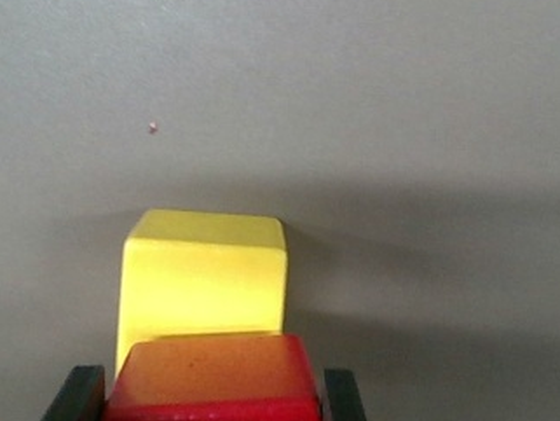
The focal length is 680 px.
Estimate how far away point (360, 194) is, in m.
0.25
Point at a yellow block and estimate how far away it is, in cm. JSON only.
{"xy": [203, 273], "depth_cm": 20.6}
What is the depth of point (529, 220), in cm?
25.6
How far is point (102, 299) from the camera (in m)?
0.26
